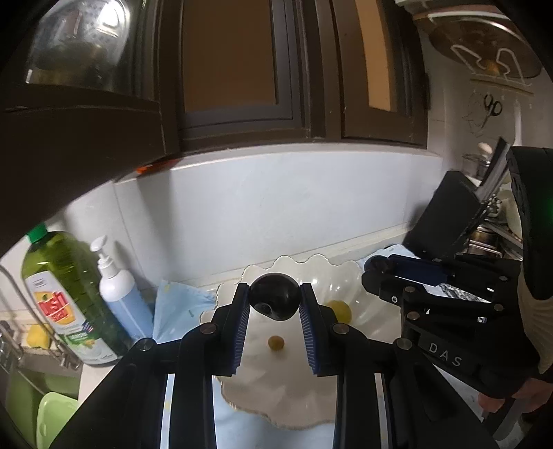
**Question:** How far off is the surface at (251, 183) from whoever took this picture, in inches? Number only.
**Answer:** 12.2

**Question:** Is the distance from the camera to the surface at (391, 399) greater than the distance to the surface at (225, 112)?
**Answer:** No.

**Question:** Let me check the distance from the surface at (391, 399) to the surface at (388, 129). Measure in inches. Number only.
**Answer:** 21.9

